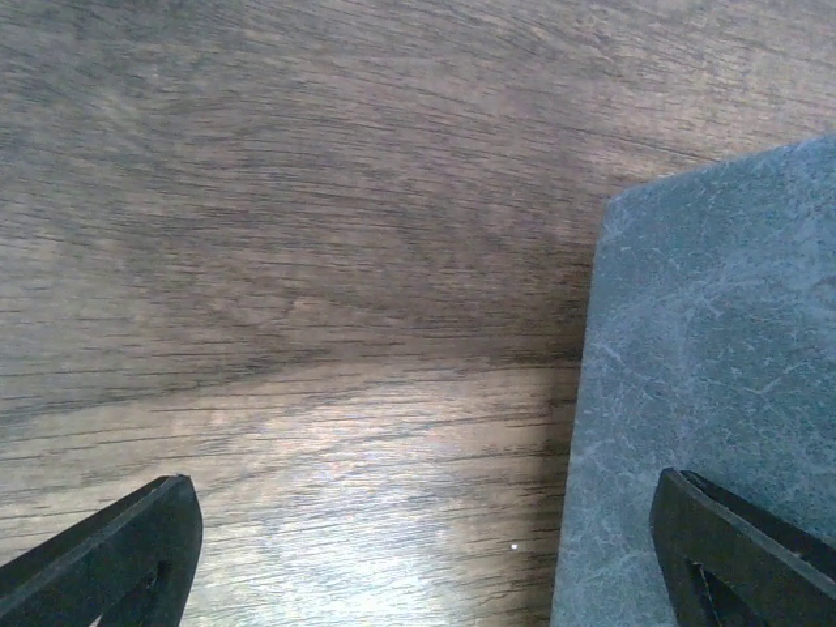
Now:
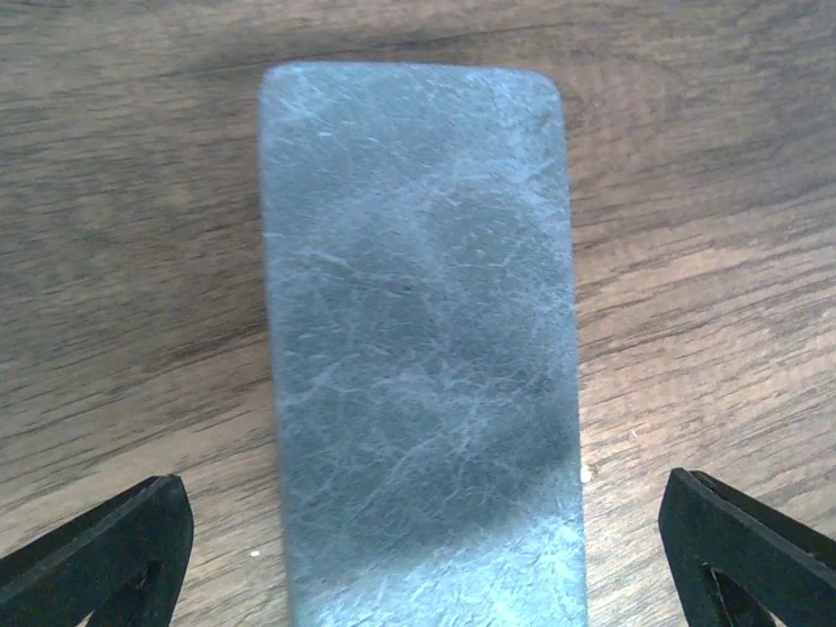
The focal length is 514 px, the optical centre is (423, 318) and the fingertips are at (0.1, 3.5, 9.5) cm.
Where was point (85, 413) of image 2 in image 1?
[434, 382]
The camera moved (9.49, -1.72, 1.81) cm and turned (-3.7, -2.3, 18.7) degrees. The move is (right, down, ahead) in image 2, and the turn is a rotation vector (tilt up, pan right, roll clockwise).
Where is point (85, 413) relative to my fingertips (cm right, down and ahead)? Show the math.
Match in image 1: (434, 382)
Lens distortion: small
With the camera's turn undone = (434, 382) rotated by (3.7, 2.3, -18.7) degrees = (469, 339)
Disparity in x = 469 - 85 = 384 px
Pixels from centre = 469 - 423 = 46 px
Depth = (focal length * move right - pixels from centre * move ahead) / disparity = (514 * 9.49 - 46 * 1.81) / 384 = (4877.86 - 83.26) / 384 = 4794.6 / 384 = 12.5 cm
Right of the camera = (x - centre x) * depth / focal length = (85 - 423) * 12.5 / 514 = -8.2 cm
Down from the camera = (y - centre y) * depth / focal length = (413 - 318) * 12.5 / 514 = 2.3 cm
From the fingertips = (right, down, depth) - fingertips = (-8.2, 2.3, 12.5) - (0.1, 3.5, 9.5) = (-8.3, -1.2, 3.0) cm
Between the fingers? no
